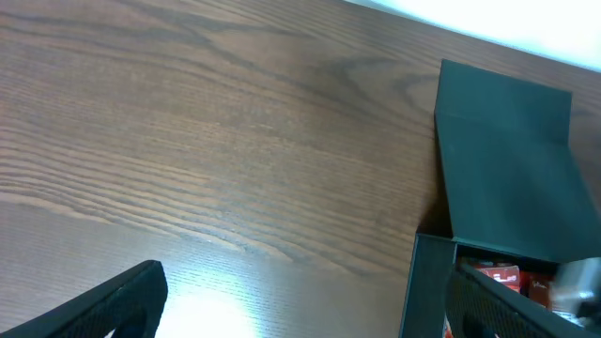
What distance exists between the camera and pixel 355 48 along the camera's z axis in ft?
1.352

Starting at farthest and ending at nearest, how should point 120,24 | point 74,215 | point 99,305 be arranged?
1. point 120,24
2. point 74,215
3. point 99,305

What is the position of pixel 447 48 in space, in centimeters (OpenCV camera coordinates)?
(20.4, -17.1, 42.7)

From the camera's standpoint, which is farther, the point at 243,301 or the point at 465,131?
the point at 465,131

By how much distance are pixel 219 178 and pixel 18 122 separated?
24.3 centimetres

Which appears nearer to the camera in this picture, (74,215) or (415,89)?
(74,215)

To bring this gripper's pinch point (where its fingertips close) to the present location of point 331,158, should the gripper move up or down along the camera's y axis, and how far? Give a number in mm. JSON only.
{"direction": "up", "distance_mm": 48}

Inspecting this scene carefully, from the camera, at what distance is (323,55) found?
1.332 feet

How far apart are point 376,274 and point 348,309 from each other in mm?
54

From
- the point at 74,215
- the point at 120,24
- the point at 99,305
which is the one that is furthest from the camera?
the point at 120,24

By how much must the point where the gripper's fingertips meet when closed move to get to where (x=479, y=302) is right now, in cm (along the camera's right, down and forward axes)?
(4.6, 0.0, -1.9)

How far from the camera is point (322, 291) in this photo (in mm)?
372

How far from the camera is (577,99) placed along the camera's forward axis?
441 millimetres

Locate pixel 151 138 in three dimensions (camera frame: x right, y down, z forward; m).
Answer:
(-0.185, -0.038, 0.370)

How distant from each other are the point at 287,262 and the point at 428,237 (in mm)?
172

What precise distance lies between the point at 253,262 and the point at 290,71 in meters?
0.246

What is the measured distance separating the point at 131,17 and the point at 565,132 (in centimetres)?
61.1

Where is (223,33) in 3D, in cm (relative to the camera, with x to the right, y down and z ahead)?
(-10.4, -17.7, 39.5)

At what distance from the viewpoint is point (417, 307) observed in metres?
0.357

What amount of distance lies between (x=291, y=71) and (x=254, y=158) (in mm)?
124

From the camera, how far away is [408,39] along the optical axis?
422 mm

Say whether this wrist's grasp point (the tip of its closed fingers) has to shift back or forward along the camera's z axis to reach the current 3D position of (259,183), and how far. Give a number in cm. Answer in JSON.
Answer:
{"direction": "forward", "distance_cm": 28.3}

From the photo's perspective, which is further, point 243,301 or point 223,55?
point 223,55

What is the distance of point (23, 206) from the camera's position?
0.346 meters

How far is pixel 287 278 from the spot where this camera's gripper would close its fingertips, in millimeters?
291

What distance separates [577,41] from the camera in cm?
42.4

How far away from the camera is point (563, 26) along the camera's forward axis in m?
0.405
